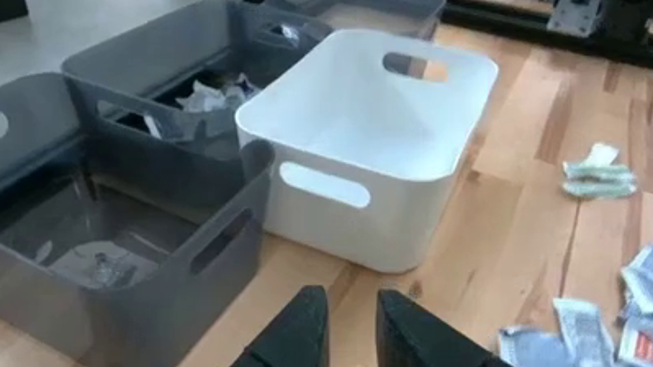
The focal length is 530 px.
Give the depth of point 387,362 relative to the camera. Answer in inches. 3.7 inches.
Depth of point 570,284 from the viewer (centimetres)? 35.6 centimetres.
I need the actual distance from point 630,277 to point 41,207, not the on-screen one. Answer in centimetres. 41.6 centimetres.
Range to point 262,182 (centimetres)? 30.3 centimetres.
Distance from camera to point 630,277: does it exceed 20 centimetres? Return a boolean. True
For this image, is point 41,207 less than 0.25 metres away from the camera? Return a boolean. False
